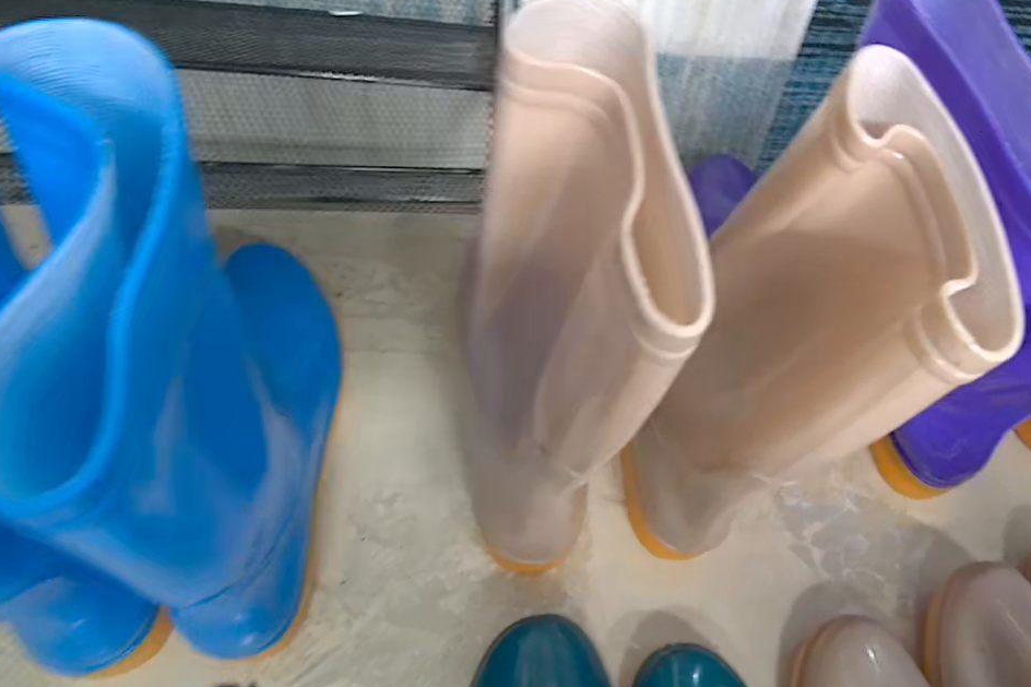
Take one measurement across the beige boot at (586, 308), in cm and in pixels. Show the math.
Real span ≈ 26.7 cm
Endpoints: (547, 566), (632, 13)
Span in the image = √((632 − 547)² + (566 − 13)²) = 559 px
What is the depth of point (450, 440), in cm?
47.2
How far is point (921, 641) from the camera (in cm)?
44.8
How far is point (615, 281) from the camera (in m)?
0.226
